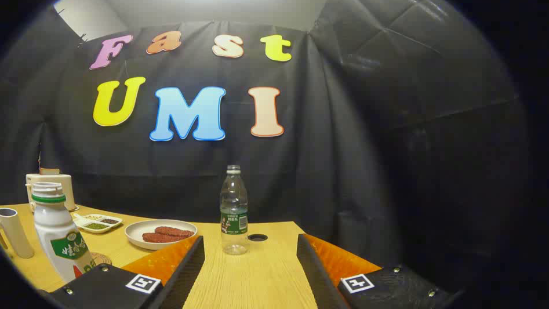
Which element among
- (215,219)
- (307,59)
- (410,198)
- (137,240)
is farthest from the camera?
(307,59)

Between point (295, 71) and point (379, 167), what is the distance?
73.1cm

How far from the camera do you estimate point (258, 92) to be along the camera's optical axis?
915mm

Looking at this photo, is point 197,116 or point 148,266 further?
point 197,116

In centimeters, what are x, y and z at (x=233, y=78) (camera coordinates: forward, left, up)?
(88.8, 20.0, 45.0)

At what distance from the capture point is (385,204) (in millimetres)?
646

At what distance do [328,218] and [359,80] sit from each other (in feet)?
2.478

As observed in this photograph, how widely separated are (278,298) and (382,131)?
740 millimetres

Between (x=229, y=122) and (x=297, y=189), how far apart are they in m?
0.489

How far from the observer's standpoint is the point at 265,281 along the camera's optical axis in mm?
244

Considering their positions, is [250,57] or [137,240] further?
[250,57]

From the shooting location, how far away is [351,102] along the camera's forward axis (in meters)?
0.847

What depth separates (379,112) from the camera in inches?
27.13

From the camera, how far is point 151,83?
75.9cm

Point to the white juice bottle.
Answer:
(60, 232)

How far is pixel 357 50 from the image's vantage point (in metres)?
0.741

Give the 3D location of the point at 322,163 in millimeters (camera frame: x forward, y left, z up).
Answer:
(877, -225, -48)

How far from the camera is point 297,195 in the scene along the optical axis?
2.942 feet

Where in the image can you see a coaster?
(100, 258)
